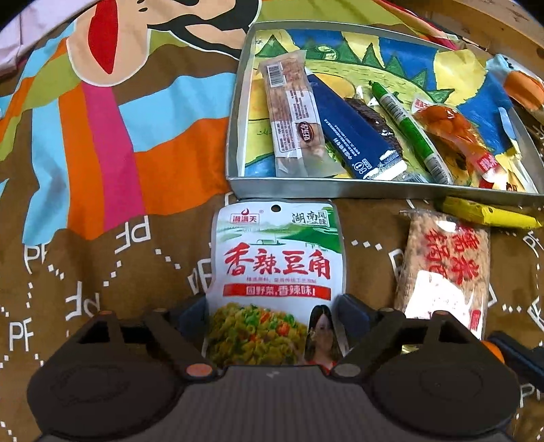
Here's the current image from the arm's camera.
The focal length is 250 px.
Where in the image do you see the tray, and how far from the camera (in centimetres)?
<374, 189>, 17.6 cm
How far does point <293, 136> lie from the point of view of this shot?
about 18.2 cm
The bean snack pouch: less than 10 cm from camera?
no
